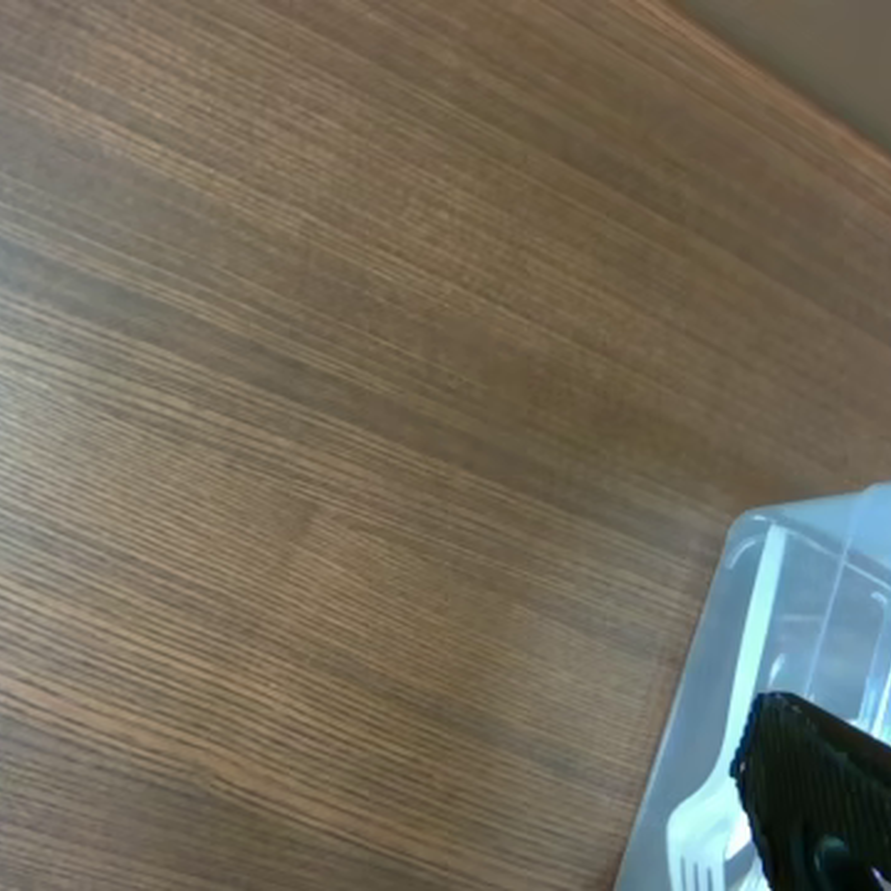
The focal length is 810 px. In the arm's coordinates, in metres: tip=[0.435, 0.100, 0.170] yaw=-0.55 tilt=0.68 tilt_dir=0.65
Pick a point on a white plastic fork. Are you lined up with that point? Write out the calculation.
White plastic fork: pixel (701, 825)
Spot straight below the gripper: (212, 638)
Offset right in the image ≈ 0.190 m
Offset up in the image ≈ -0.073 m
Image right, in the arm's axes = (cos(yaw), sin(yaw)) = (cos(-0.55), sin(-0.55)) = (0.853, -0.523)
Image up, in the arm's axes = (-sin(yaw), cos(yaw)) = (0.523, 0.853)
Move = offset right × image right + offset up × image up = 0.190 × (0.853, -0.523) + (-0.073) × (0.523, 0.853) = (0.124, -0.162) m
New position = tip + move = (0.435, 0.100) + (0.124, -0.162) = (0.559, -0.062) m
Length of the move = √(0.124² + (-0.162)²) = 0.204 m
Lined up (within 0.02 m)? 0.204 ≥ 0.02, so no
